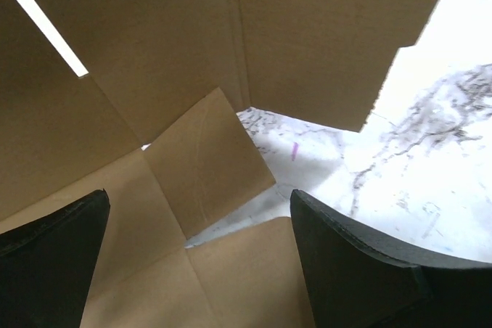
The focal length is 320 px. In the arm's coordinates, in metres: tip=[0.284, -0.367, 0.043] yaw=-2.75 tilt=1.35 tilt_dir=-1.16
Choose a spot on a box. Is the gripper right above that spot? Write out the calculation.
Box: at (25, 133)
Going straight down, the gripper lands at: (202, 211)
Offset right in the image ≈ -0.073 m
Offset up in the image ≈ 0.020 m
Image right, in the arm's axes = (cos(yaw), sin(yaw)) = (cos(-2.75), sin(-2.75)) = (-0.924, -0.382)
Image up, in the arm's axes = (-sin(yaw), cos(yaw)) = (0.382, -0.924)
Move = offset right × image right + offset up × image up = -0.073 × (-0.924, -0.382) + 0.020 × (0.382, -0.924) = (0.075, 0.009) m
Target = tip + move = (0.284, -0.367) + (0.075, 0.009) = (0.359, -0.358) m
Distance to move = √(0.075² + 0.009²) = 0.076 m
Lined up (within 0.02 m)? 0.076 ≥ 0.02, so no
